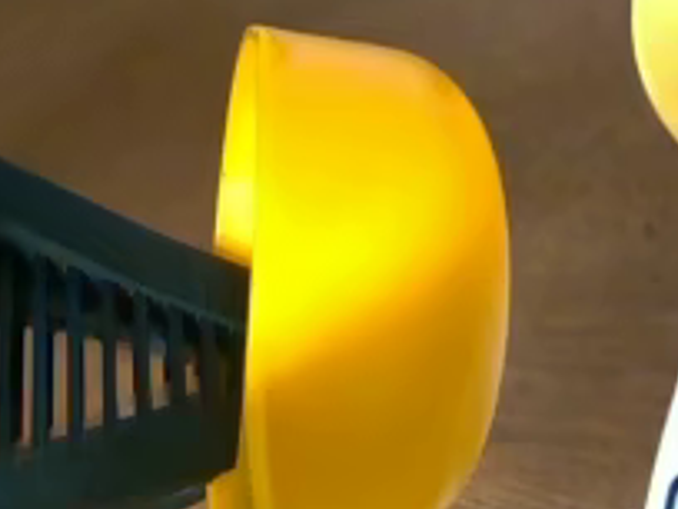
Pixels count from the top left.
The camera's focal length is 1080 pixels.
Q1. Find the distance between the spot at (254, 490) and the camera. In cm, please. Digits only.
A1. 10.6

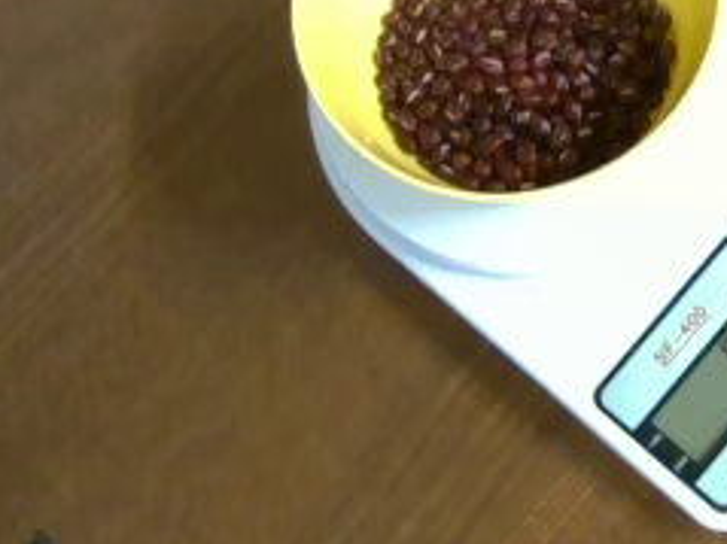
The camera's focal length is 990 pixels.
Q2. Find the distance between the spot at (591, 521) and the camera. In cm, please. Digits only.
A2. 31.0

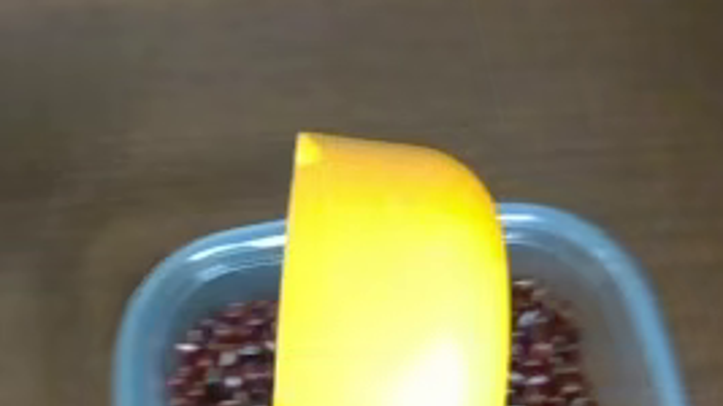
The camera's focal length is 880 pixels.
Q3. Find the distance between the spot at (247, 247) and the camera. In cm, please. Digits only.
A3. 26.2

